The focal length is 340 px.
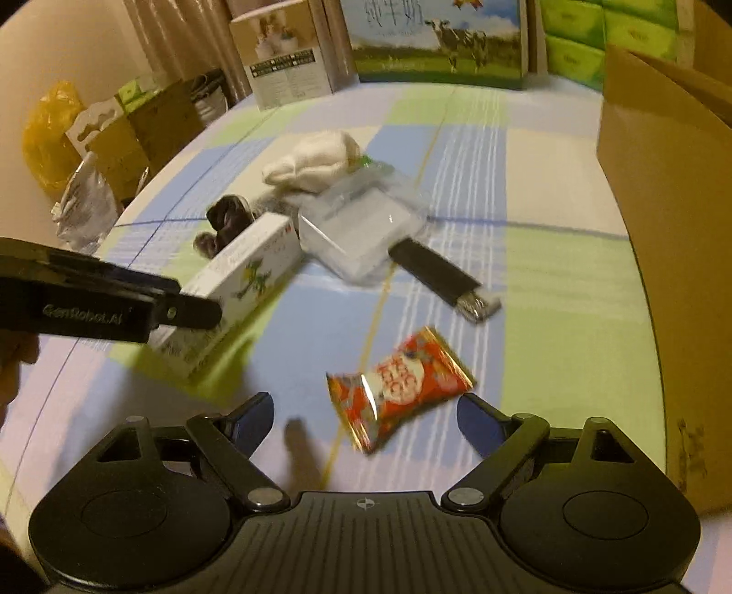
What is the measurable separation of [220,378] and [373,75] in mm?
533

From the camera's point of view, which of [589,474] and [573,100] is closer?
[589,474]

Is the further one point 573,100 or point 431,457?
point 573,100

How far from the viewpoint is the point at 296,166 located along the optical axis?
25.4 centimetres

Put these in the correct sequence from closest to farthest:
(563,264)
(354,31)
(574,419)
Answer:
(574,419) < (563,264) < (354,31)

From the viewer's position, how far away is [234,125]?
496 millimetres

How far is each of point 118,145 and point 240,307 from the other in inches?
44.65

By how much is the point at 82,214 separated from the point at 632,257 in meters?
1.33

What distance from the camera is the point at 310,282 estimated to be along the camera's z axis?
0.781ft

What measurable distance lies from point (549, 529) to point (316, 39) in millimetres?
599

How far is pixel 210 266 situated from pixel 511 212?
0.22m

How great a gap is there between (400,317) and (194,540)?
17.4 centimetres

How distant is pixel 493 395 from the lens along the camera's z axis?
164 mm

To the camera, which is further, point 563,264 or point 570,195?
point 570,195

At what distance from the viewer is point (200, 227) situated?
1.047 feet

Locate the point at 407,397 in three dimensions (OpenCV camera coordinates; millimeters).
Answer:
(21, 38, 159)

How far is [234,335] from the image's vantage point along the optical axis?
22.2 centimetres

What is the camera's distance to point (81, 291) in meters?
0.09

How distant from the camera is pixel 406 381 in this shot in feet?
0.54

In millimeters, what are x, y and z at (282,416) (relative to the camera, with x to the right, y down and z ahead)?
(-45, 55, 180)

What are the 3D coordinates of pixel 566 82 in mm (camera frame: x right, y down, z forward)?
(351, -407, 412)

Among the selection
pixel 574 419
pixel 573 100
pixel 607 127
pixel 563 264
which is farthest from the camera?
pixel 573 100

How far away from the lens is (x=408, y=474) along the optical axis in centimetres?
14.9
